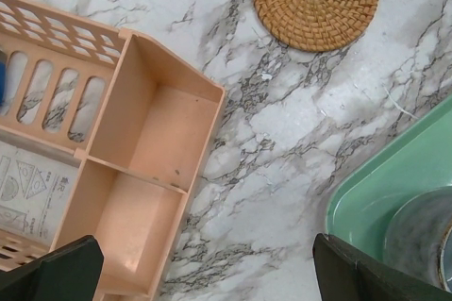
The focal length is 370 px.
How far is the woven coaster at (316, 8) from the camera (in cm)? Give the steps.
True size ≈ 10.3 cm
Edges: (255, 8), (376, 8)
Size in pixels = 376 − 255 = 121 px
Depth = focal length × true size ÷ size in pixels = 370 × 10.3 ÷ 121 = 31.5 cm
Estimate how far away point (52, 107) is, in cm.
31.5
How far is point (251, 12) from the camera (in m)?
0.317
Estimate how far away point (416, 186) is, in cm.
30.4
